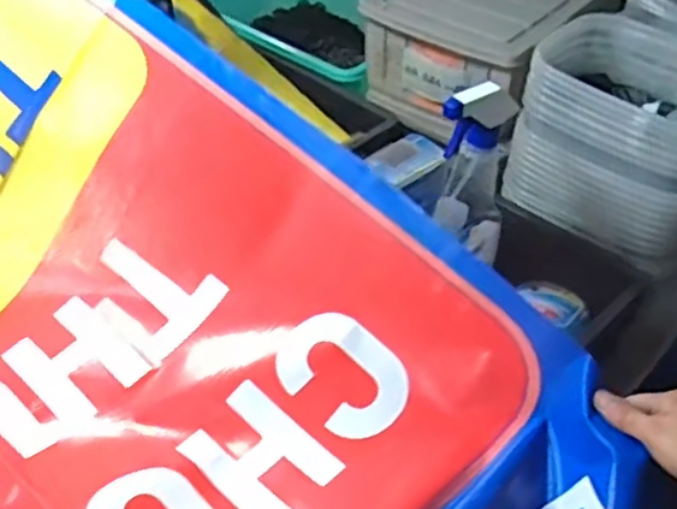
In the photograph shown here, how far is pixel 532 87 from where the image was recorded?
2.609 ft

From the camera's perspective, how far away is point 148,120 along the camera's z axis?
27.06 inches

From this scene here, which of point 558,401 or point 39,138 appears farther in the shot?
point 39,138

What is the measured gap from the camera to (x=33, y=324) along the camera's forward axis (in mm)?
701

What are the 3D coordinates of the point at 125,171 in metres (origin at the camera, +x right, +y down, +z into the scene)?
(-0.190, -0.074, 0.696)

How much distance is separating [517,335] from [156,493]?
305 mm

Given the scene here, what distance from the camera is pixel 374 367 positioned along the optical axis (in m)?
0.644

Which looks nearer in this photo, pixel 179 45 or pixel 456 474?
pixel 456 474

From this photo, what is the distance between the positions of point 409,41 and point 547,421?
51.6 centimetres

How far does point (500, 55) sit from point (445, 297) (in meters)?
0.351

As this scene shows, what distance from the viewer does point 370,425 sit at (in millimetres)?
625

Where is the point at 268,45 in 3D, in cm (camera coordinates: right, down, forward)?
(-9.7, -29.0, 109.1)

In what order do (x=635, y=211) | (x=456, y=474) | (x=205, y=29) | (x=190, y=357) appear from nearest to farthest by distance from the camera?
(x=456, y=474) → (x=190, y=357) → (x=635, y=211) → (x=205, y=29)

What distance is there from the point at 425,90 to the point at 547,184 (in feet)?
0.673

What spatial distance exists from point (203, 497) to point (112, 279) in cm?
23.3

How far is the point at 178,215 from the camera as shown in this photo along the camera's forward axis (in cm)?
69.1

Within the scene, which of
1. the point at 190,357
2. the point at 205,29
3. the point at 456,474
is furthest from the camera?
the point at 205,29

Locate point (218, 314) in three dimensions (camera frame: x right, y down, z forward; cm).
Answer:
(-10.6, 5.3, 67.8)

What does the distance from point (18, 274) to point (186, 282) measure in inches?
6.31

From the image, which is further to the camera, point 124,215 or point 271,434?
point 124,215

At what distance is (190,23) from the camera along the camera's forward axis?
1.045m

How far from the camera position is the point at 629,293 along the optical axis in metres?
0.777

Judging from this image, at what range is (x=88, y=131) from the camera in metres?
0.697
